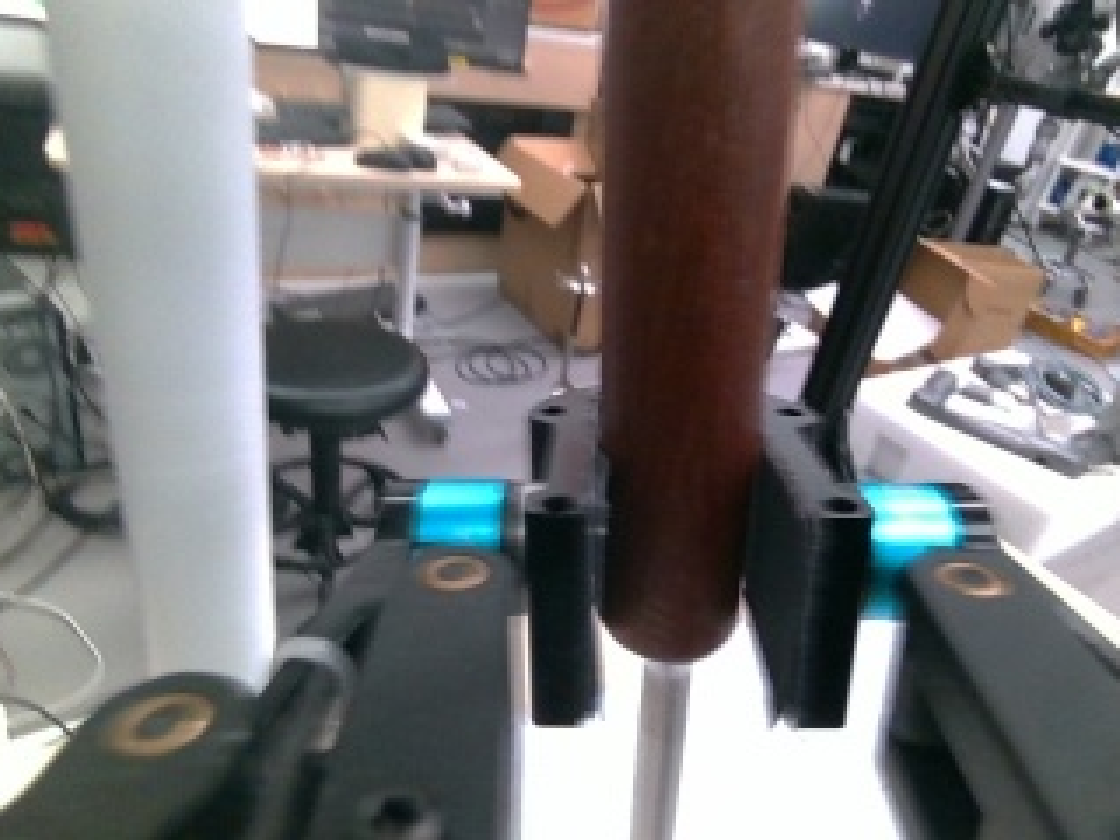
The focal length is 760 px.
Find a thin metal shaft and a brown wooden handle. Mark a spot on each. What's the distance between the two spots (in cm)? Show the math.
Thin metal shaft: at (666, 677), depth ≈ 10.0 cm
Brown wooden handle: at (701, 54), depth ≈ 7.5 cm
Difference in the image plane ≈ 7.0 cm
Depth difference = 10.0 − 7.5 = 2.5 cm
Total distance = √(difference in the image plane² + depth difference²) = √(7.0² + 2.5²) = 7.4 cm
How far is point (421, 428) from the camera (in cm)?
188.0
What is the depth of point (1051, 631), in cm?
6.4
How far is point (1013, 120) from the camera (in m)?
3.169
